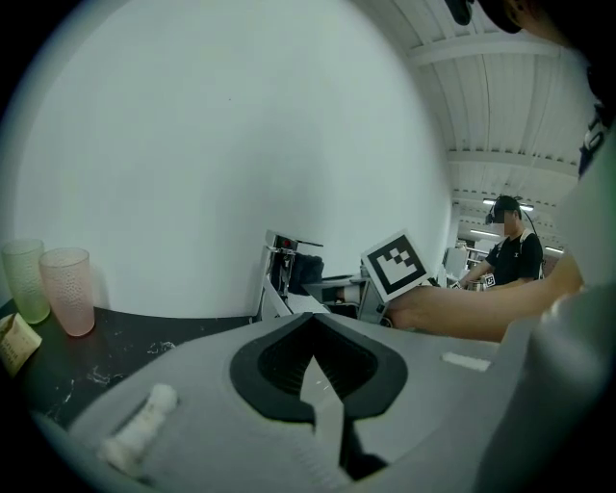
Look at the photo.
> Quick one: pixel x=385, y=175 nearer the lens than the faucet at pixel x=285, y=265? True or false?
false
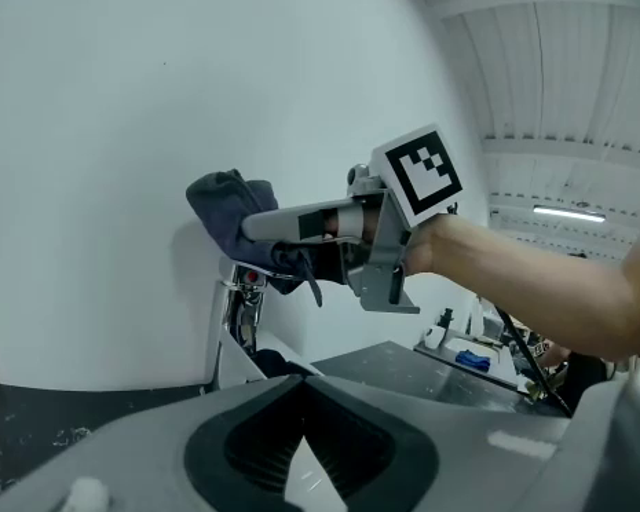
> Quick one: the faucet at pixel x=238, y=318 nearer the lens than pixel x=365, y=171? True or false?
true
